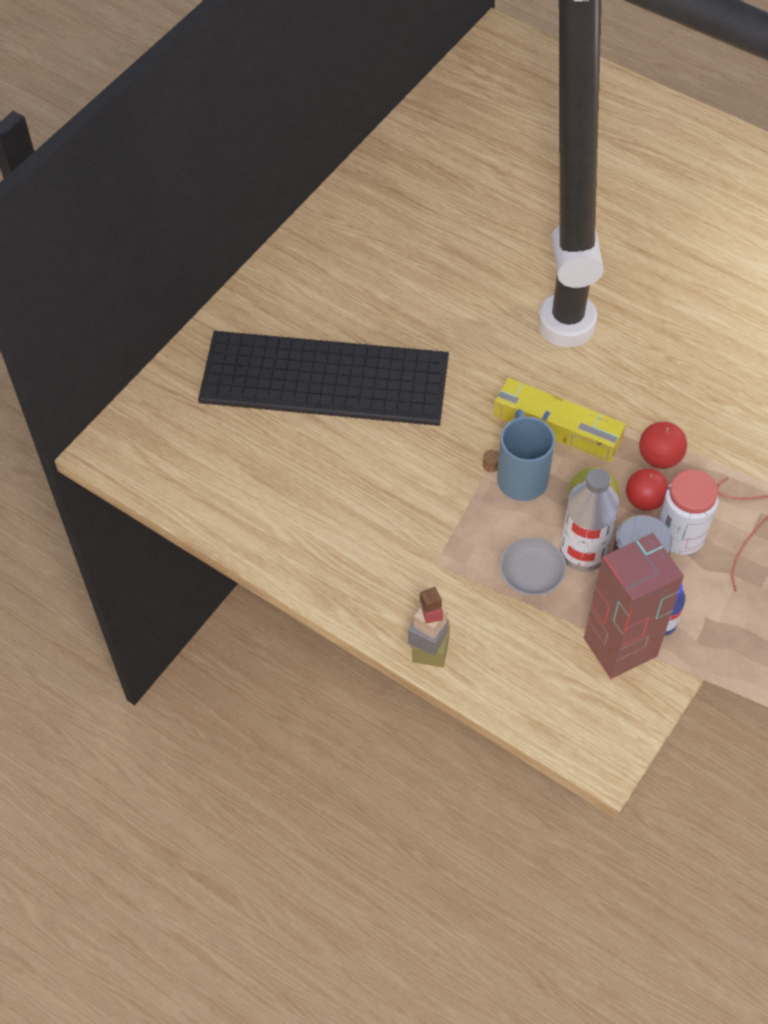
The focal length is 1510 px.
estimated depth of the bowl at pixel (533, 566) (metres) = 2.07
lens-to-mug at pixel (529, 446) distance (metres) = 2.14
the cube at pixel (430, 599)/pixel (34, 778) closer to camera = cube at pixel (430, 599)
